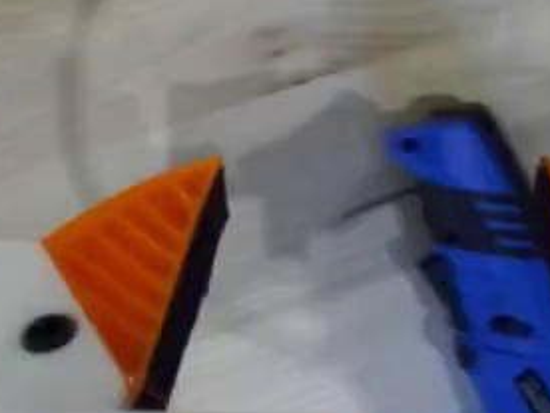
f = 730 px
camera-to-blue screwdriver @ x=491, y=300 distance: 283 millimeters
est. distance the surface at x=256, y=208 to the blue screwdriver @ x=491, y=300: 103 millimeters
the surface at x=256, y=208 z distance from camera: 309 millimeters
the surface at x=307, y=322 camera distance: 322 millimeters
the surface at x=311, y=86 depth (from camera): 297 millimeters
